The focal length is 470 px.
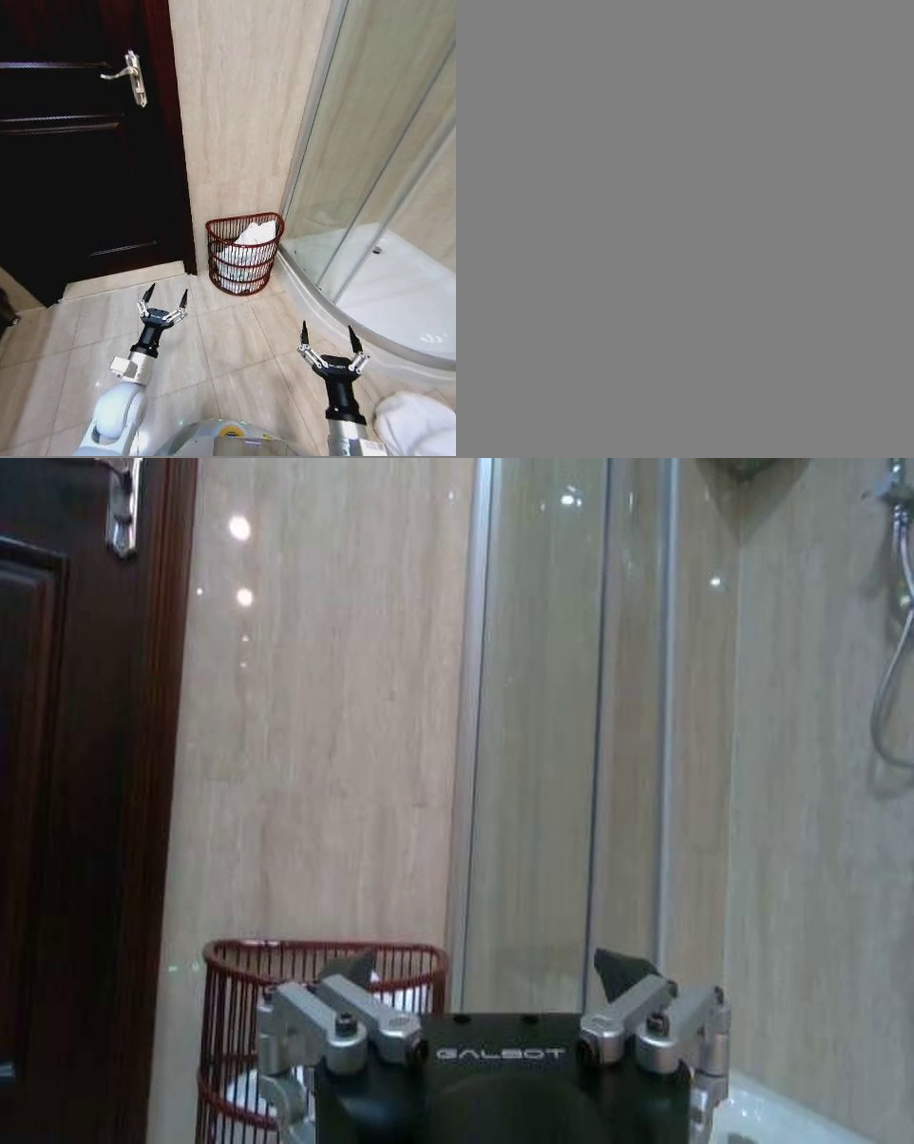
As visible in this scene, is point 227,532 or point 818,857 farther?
point 818,857

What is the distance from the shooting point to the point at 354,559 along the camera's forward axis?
825mm

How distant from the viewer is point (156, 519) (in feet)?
2.298

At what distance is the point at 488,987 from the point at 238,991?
388 millimetres

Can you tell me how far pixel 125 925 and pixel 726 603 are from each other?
141.1cm

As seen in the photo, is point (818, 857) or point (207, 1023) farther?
point (818, 857)

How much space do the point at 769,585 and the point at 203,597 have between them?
1282 millimetres

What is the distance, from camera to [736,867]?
3.858 feet

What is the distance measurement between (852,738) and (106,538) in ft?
4.771

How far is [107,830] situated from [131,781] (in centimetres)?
12.8

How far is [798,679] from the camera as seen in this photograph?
3.594 ft

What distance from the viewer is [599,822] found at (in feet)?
1.912

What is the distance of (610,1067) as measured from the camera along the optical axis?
0.401ft

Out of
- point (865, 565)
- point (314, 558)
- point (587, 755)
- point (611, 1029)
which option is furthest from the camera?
point (865, 565)

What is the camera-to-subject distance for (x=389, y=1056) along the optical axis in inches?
4.86

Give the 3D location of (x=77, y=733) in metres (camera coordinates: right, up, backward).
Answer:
(-0.613, 0.097, -0.737)

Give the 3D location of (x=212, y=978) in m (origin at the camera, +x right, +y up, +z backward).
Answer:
(-0.332, -0.164, -0.616)

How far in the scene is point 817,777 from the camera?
1.042 meters

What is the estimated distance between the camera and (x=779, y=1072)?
3.439 ft

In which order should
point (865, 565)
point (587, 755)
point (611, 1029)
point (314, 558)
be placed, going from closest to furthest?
point (611, 1029), point (587, 755), point (314, 558), point (865, 565)

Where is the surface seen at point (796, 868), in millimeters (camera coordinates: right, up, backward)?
(764, -94, -1060)

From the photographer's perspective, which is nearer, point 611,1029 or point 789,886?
point 611,1029

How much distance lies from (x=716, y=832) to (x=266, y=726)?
1.066 m
